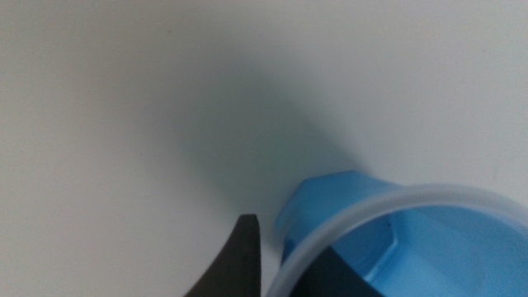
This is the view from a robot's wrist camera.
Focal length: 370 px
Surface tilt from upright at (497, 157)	90°
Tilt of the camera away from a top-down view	6°
